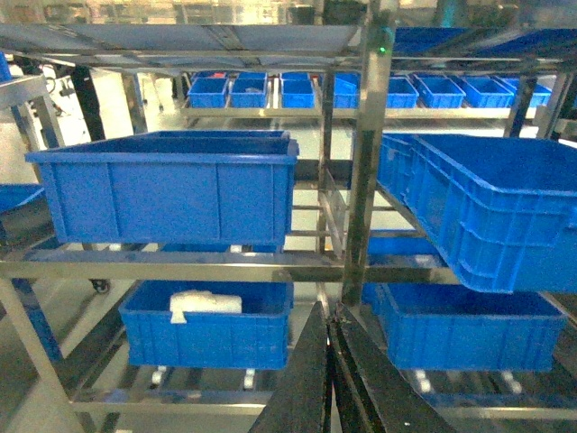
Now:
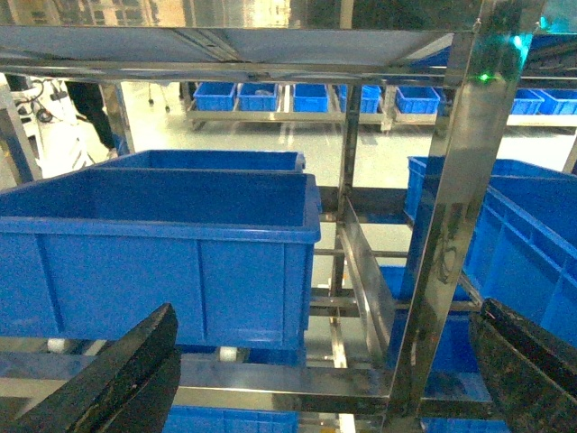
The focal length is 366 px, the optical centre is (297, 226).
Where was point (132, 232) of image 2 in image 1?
[173, 158]
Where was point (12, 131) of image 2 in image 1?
[46, 116]
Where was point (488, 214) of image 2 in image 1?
[419, 158]
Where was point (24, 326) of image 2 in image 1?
[93, 232]
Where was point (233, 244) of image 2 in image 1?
[239, 166]
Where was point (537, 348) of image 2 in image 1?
on the gripper
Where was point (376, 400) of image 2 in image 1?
[335, 269]
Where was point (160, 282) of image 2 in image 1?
[189, 196]
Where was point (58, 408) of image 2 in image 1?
on the gripper
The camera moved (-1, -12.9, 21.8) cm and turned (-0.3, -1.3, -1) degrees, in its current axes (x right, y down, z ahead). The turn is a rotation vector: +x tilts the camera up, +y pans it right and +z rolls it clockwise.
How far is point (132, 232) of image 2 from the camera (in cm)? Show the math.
Match in image 1: (173, 158)
Lens distortion: small
Without the rotation = (173, 158) rotated by (0.3, 1.3, 1) degrees = (183, 154)
Disparity in y = 154 - 232 = -78 px
Pixels from centre = 154 - 226 = -72 px
Depth = (focal length * move down - pixels from centre * move ahead) / disparity = (366 * (-12.9) - (-72) * 21.8) / (-78) = (-4721.4 - (-1569.6)) / (-78) = -3151.8 / (-78) = 40.4 cm
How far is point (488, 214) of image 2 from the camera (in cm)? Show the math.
Match in image 1: (419, 158)
Lens distortion: small
Without the rotation = (419, 158) rotated by (0.3, 1.3, 1) degrees = (430, 158)
Disparity in x = 430 - 488 = -58 px
Pixels from centre = 430 - 297 = 133 px
Depth = (focal length * move right - pixels from centre * move ahead) / disparity = (366 * (-1) - 133 * 21.8) / (-58) = (-366 - 2899.4) / (-58) = -3265.4 / (-58) = 56.3 cm
